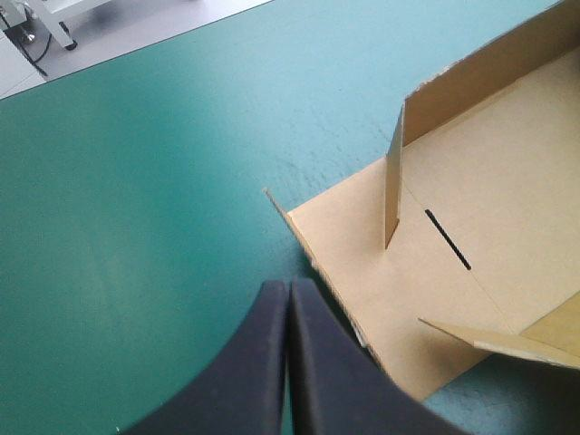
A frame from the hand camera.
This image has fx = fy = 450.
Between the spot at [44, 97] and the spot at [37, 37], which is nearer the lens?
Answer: the spot at [44, 97]
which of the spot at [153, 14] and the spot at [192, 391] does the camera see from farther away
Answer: the spot at [153, 14]
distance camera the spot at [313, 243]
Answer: roughly 15.1 inches
